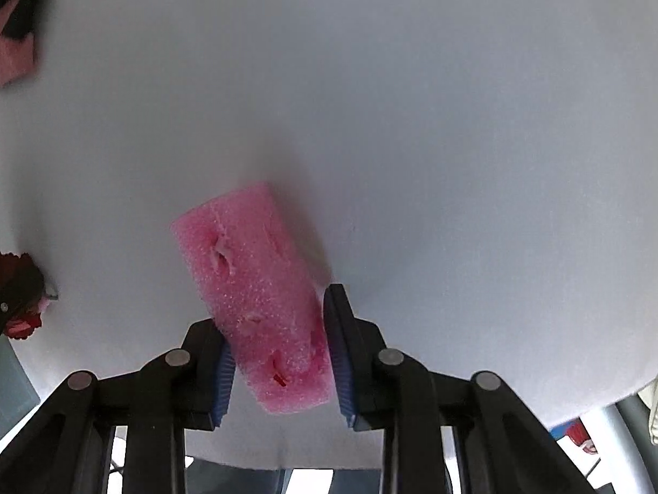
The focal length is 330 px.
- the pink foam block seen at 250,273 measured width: 3 cm
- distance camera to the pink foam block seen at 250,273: 9 cm
